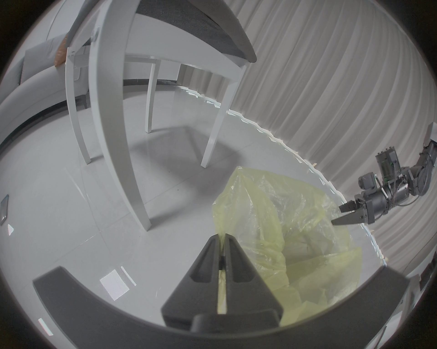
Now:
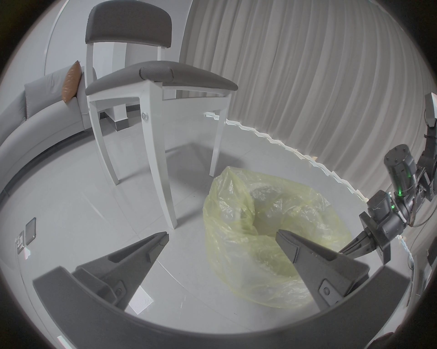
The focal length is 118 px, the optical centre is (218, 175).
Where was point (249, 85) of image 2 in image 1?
[258, 76]
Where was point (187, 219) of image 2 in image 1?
[165, 219]
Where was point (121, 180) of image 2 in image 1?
[94, 159]
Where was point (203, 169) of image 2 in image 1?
[194, 157]
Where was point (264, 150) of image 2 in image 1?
[264, 147]
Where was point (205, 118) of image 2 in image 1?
[205, 103]
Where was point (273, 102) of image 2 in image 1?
[281, 98]
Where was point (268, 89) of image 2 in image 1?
[279, 85]
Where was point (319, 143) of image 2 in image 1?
[321, 150]
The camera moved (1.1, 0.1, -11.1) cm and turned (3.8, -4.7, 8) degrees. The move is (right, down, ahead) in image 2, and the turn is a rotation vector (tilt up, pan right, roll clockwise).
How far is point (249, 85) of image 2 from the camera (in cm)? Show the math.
Match in image 1: (258, 76)
Lens distortion: too large to triangulate
Estimated depth ~ 119.1 cm
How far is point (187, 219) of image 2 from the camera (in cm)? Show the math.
Match in image 1: (165, 219)
Lens distortion: too large to triangulate
Estimated depth ~ 42.6 cm
